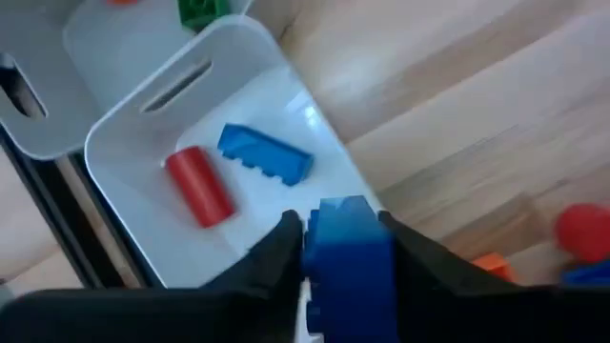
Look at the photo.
In 3D, how far are the fingertips from the blue block at (x=263, y=152)?
0.118 meters
Report the depth value at the red half-round block at (x=192, y=171).
0.232 meters
You're trying to reach the red half-round block at (x=192, y=171). Move left or right?
left
